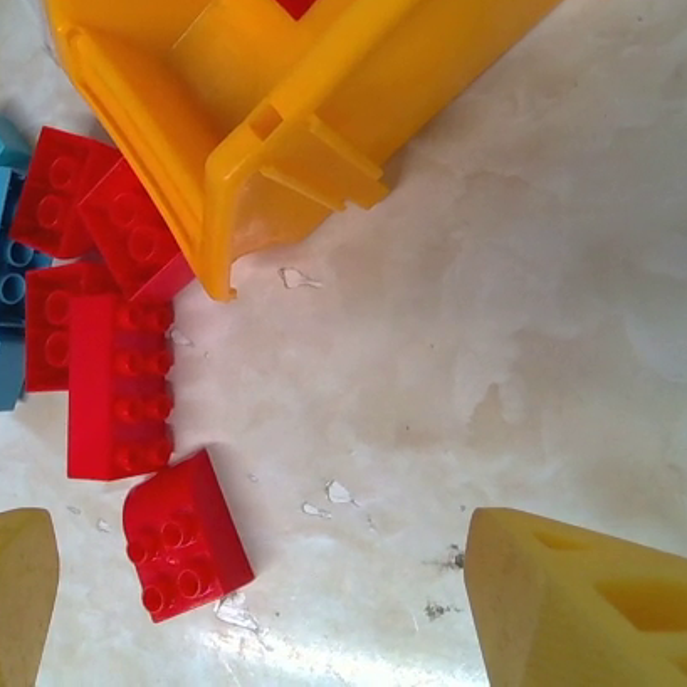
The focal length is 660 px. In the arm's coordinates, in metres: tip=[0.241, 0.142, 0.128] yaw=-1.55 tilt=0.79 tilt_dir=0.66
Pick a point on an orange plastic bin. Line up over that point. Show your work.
Orange plastic bin: at (158, 83)
Where the gripper would land: (464, 463)
Error right in the picture ≈ -0.095 m
Error up in the picture ≈ 0.131 m
Picture right, in the arm's axes = (cos(yaw), sin(yaw)) = (cos(-1.55), sin(-1.55)) = (0.021, -1.000)
Picture up, in the arm's axes = (-sin(yaw), cos(yaw)) = (1.000, 0.021)
Move = error right × picture right + error up × picture up = -0.095 × (0.021, -1.000) + 0.131 × (1.000, 0.021) = (0.129, 0.098) m
New position = tip + move = (0.241, 0.142) + (0.129, 0.098) = (0.370, 0.240) m
Length of the move = √(0.129² + 0.098²) = 0.162 m
Lined up before the move (within 0.02 m)? 0.162 ≥ 0.02, so no
